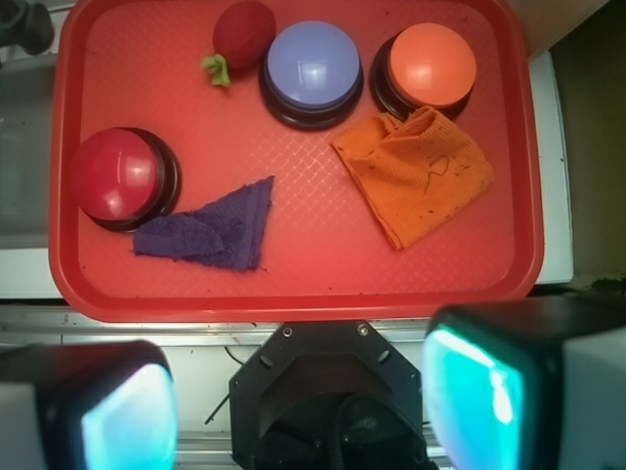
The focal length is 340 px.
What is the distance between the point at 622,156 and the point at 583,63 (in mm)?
94

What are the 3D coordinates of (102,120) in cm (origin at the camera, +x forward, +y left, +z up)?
(28.1, 18.3, 10.0)

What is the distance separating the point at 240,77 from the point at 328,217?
142mm

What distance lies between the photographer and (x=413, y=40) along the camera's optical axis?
259mm

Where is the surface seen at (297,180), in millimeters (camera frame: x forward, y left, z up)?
(286, 13, 46)

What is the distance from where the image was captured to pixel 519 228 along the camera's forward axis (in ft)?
0.95

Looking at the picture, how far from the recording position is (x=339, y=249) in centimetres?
28.5

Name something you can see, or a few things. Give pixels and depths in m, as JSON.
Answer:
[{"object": "orange button", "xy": [432, 65], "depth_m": 0.258}, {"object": "cloth", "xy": [415, 173], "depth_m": 0.267}]

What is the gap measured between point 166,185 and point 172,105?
0.247ft

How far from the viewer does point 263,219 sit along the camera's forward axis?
275 millimetres

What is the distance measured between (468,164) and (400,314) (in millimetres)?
134

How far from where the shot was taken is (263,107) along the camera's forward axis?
287 mm

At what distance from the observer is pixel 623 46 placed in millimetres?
238

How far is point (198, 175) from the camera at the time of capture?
0.926ft

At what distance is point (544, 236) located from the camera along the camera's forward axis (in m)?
0.30
